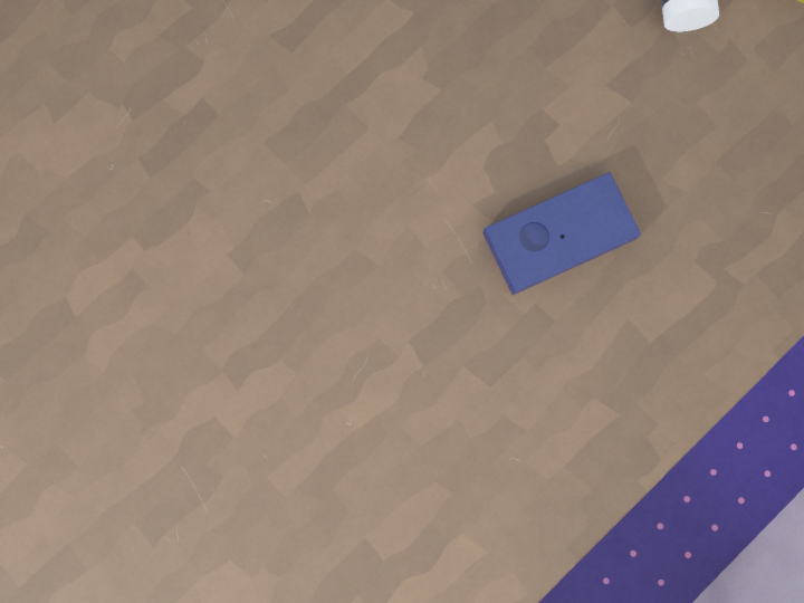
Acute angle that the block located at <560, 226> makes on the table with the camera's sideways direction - 24°
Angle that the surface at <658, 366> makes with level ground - 0°
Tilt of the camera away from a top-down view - 8°
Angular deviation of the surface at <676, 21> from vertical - 0°
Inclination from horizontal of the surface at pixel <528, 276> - 0°
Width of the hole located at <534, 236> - 2.6 centimetres
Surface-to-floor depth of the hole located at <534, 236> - 0.5 centimetres
